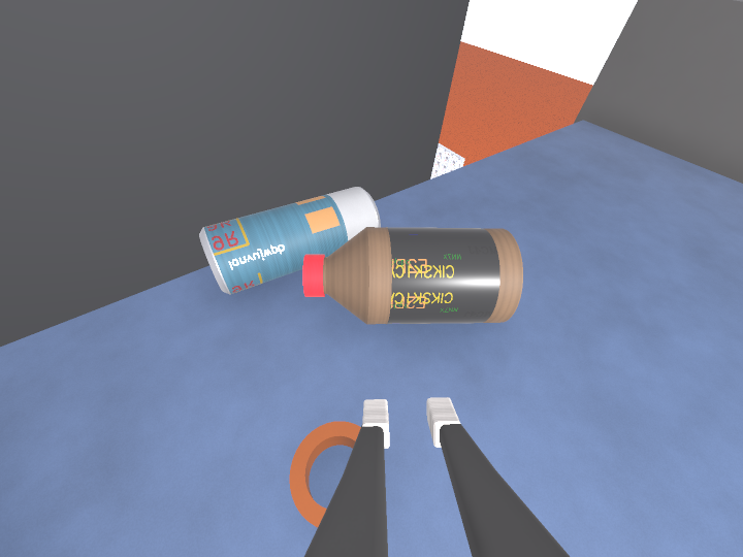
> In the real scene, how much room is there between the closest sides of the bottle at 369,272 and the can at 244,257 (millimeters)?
11
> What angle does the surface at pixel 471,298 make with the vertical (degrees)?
23
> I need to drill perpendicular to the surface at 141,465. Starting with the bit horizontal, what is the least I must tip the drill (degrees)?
90
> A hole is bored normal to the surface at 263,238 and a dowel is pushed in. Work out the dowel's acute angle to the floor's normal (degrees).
36
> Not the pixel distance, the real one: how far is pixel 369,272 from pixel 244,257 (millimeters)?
93
